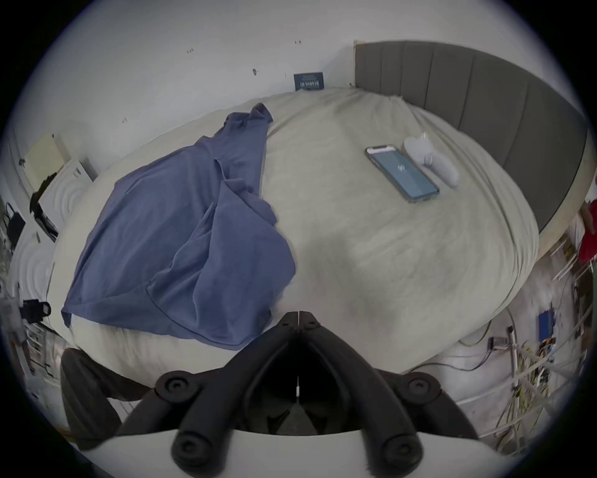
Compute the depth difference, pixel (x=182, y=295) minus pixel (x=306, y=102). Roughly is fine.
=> -0.36 meters
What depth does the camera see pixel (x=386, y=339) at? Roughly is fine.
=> 0.13 meters
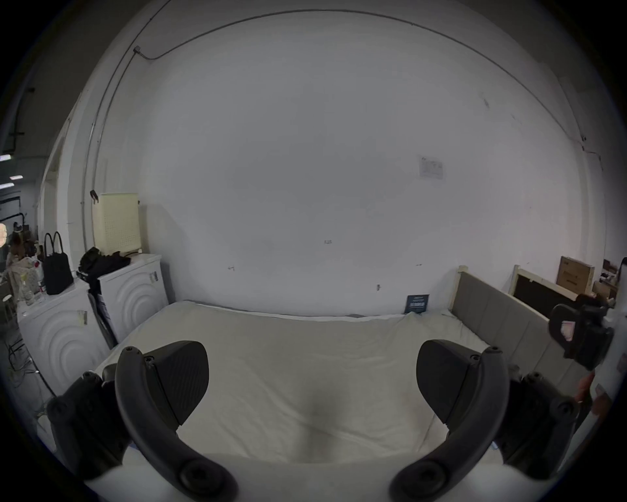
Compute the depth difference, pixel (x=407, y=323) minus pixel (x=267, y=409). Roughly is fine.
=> 0.53 meters
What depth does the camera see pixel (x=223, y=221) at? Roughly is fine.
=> 1.15 meters
